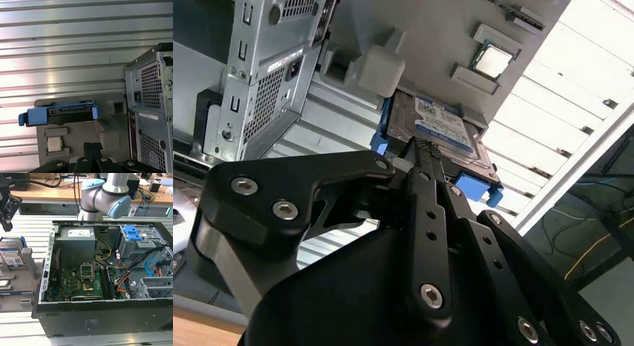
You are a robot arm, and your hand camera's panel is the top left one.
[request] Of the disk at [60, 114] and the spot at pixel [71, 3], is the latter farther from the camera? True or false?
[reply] true
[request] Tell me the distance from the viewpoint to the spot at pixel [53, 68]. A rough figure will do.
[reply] Its depth is about 38 centimeters.
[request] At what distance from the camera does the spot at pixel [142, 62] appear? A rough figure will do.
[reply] 29 centimeters or so.
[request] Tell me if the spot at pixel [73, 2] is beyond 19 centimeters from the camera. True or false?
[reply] true
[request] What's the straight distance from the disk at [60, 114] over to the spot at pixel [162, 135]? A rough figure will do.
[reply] Roughly 15 centimeters.
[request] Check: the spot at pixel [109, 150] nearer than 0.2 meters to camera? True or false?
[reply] false
